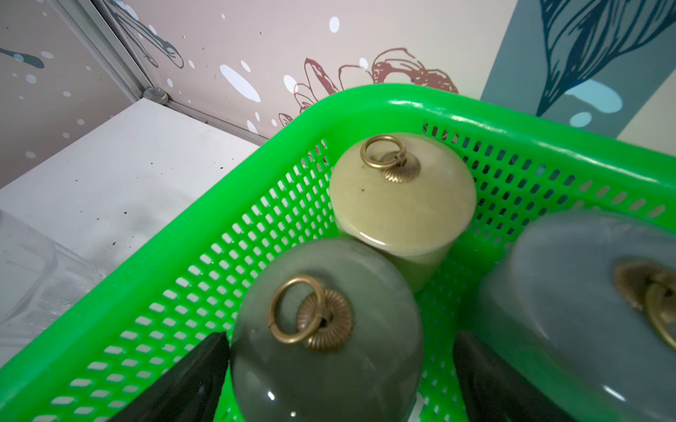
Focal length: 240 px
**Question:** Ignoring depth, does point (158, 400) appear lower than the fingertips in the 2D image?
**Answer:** Yes

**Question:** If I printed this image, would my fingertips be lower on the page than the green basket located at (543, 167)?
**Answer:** Yes

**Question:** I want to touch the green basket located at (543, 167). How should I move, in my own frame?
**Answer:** Right: 121 millimetres, then up: 45 millimetres, then forward: 75 millimetres

